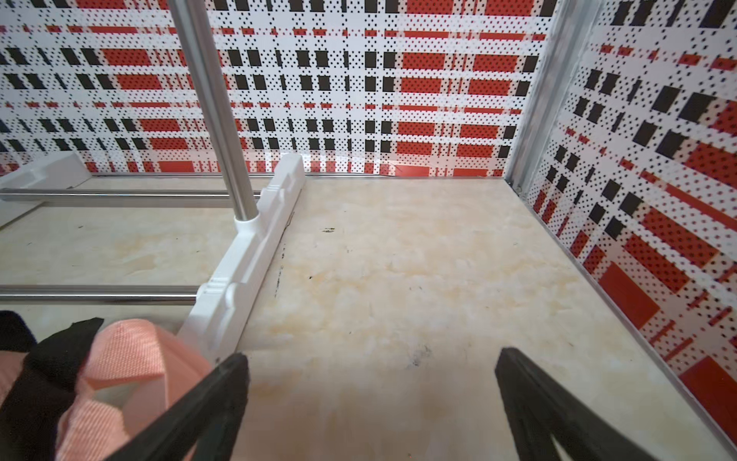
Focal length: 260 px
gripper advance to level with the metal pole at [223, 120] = 16.8 centimetres.
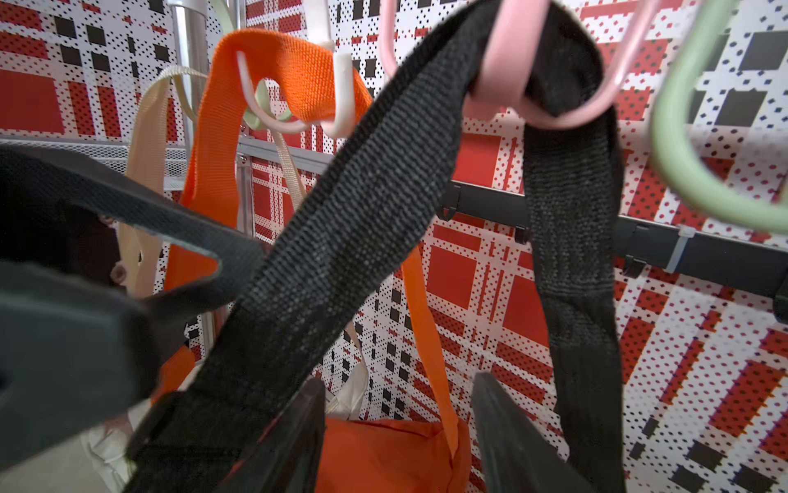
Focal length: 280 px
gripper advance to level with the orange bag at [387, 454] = 8.4 centimetres.
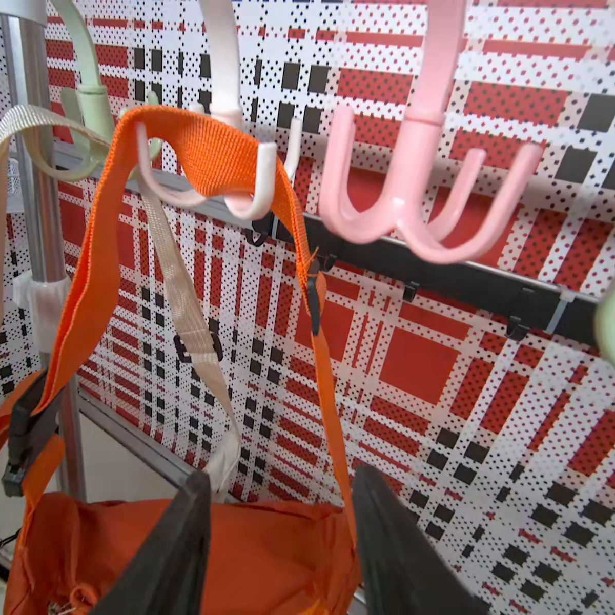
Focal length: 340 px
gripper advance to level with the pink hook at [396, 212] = 4.8 centimetres.
